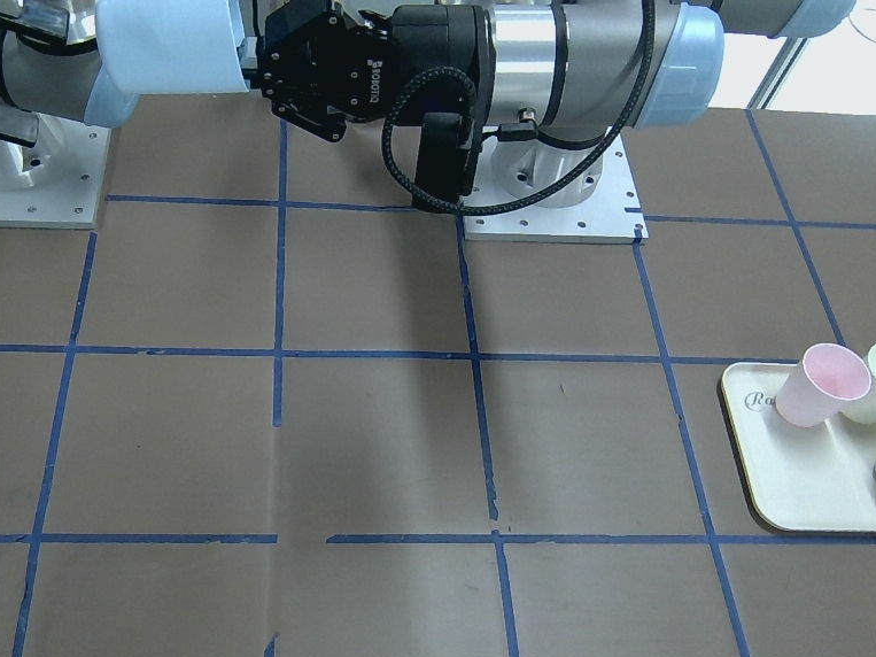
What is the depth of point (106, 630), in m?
0.798
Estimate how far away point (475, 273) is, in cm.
104.4
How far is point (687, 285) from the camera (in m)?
1.047
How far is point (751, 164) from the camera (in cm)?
116.6
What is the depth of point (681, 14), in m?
0.505
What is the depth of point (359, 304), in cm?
101.3
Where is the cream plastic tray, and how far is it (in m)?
(823, 477), 0.914 m
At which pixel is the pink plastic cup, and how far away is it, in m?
(827, 376), 0.936 m
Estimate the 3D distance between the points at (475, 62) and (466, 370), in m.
0.502
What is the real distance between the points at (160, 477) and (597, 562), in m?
0.486
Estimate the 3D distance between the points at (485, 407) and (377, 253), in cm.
26.2
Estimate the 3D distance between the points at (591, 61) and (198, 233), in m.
0.646
